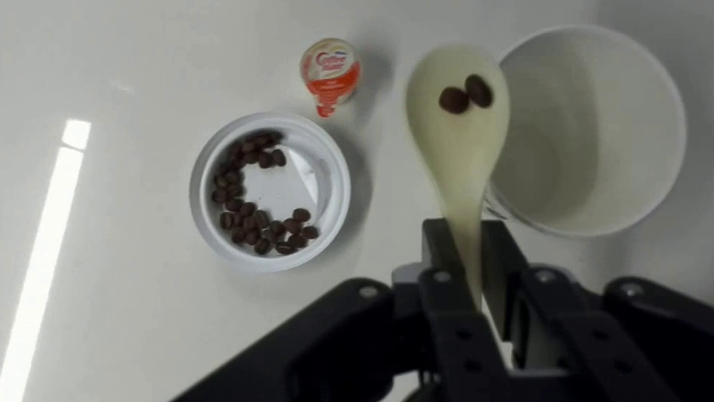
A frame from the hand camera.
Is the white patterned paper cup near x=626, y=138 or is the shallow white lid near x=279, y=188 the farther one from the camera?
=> The shallow white lid.
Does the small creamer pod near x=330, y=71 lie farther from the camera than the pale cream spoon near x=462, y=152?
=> Yes.
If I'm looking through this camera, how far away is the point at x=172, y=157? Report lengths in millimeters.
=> 322 millimeters.
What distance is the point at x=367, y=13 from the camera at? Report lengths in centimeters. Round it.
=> 33 centimeters.
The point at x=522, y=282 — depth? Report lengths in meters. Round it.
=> 0.13 meters.
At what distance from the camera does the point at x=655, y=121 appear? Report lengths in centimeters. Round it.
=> 22 centimeters.
